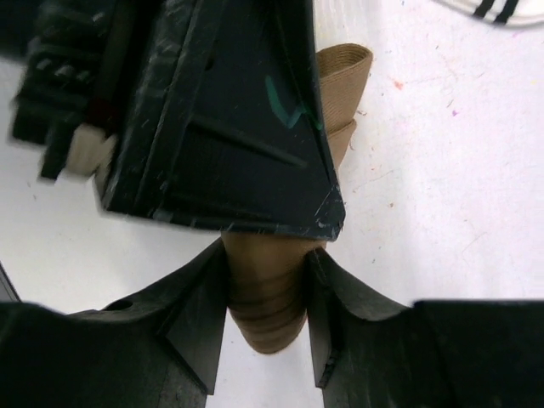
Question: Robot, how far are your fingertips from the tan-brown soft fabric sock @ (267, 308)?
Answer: roughly 1.2 in

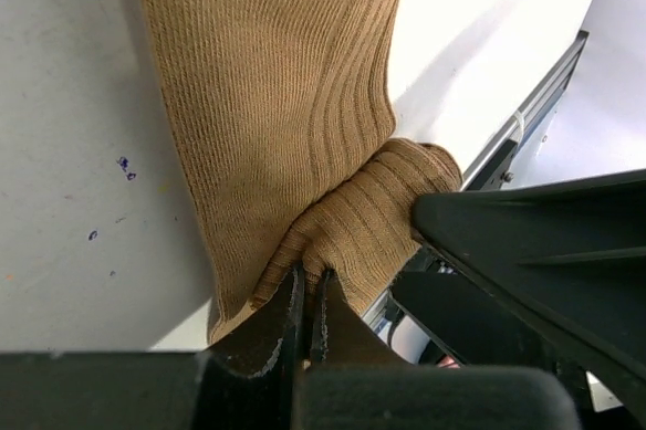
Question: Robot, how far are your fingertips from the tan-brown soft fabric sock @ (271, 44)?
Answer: roughly 3.1 in

